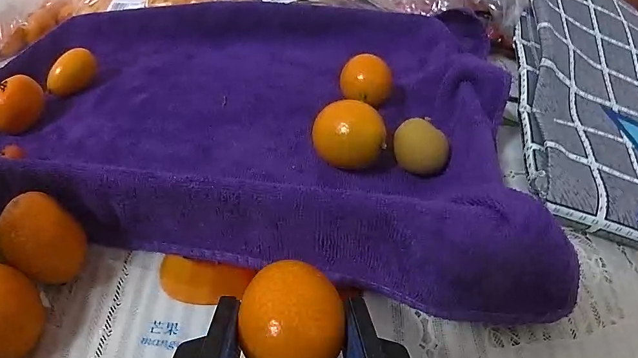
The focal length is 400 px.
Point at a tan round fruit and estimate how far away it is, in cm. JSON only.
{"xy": [421, 145], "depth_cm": 17.5}
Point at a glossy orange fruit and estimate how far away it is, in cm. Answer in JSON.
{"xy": [17, 99], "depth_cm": 21.2}
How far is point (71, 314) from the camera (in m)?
0.143
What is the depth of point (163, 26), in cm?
29.7
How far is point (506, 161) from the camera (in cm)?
20.4
